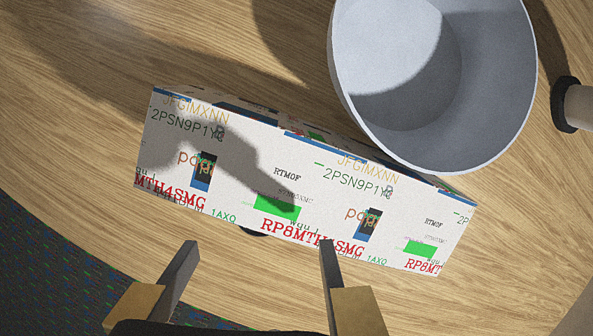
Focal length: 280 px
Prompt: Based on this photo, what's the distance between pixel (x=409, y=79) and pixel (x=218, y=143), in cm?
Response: 21.6

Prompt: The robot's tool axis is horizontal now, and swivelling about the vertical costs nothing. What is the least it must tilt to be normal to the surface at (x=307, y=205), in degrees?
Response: 90

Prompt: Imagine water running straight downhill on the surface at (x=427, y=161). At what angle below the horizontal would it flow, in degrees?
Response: 85

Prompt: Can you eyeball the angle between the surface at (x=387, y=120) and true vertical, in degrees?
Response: 90

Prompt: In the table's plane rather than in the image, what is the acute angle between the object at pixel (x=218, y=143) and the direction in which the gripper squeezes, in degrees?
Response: 22

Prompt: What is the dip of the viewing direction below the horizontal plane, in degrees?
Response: 74

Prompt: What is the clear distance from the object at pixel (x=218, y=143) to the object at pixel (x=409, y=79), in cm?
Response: 0.4

